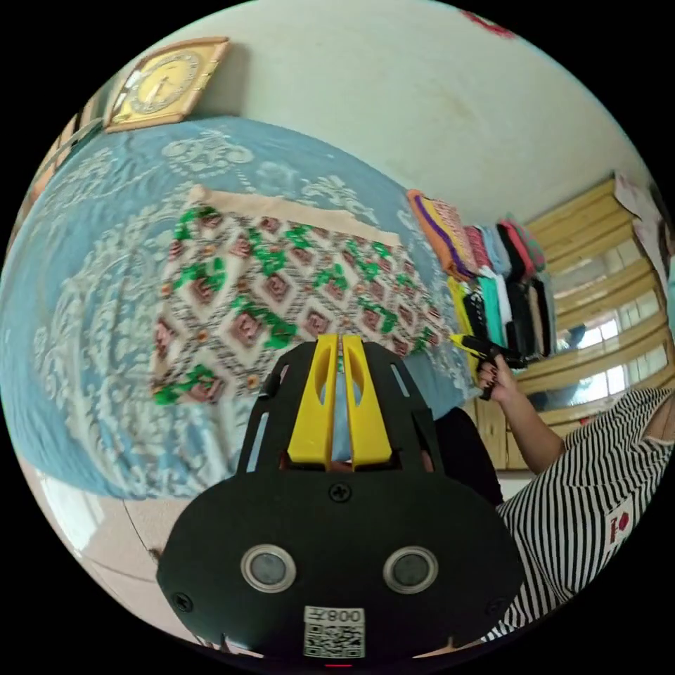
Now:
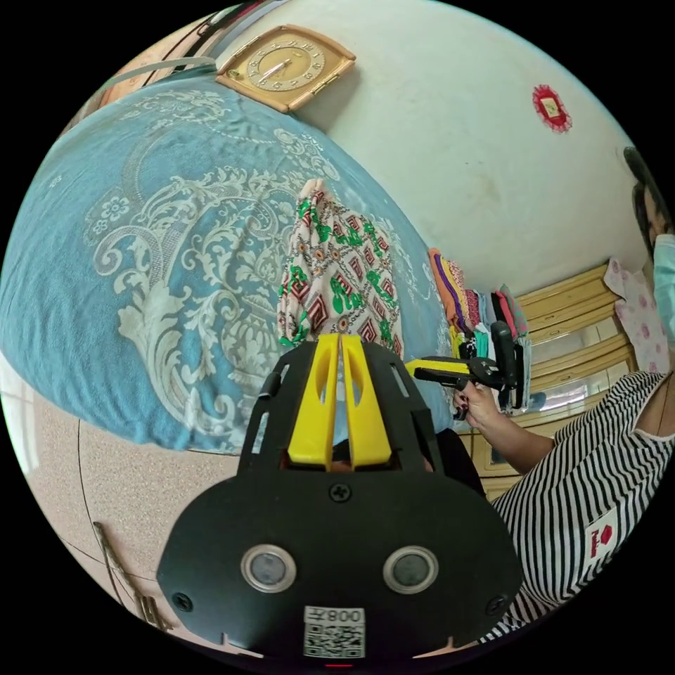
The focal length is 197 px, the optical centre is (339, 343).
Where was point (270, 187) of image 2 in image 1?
[147, 224]
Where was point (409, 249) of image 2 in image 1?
[373, 200]
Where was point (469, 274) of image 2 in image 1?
[466, 207]
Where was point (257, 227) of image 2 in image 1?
[131, 286]
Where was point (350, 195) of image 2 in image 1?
[267, 170]
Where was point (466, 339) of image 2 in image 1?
[470, 290]
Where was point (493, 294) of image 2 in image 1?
[499, 226]
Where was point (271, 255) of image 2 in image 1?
[145, 311]
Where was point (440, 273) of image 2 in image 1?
[425, 217]
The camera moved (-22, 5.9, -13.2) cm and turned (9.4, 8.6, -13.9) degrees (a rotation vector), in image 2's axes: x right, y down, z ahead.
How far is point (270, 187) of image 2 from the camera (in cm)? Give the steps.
In image 1: (147, 224)
Lens distortion: too large to triangulate
Estimated depth ≈ 36.5 cm
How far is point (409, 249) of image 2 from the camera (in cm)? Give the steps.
In image 1: (373, 200)
Lens distortion: too large to triangulate
Estimated depth ≈ 96.3 cm
